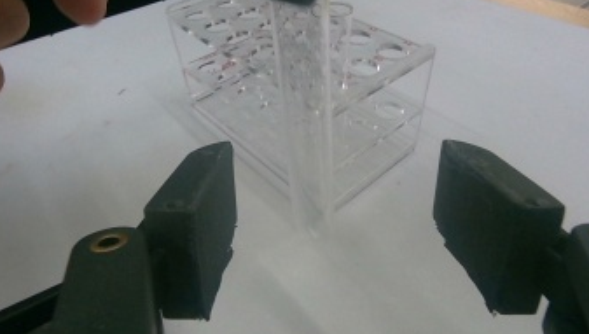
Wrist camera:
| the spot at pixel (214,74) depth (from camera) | 28.0 centimetres. |
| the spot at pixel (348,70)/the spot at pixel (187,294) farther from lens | The spot at pixel (348,70). |
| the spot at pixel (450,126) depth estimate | 26.1 centimetres. |
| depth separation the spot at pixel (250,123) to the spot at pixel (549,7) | 15.2 centimetres. |
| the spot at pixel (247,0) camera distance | 26.5 centimetres. |
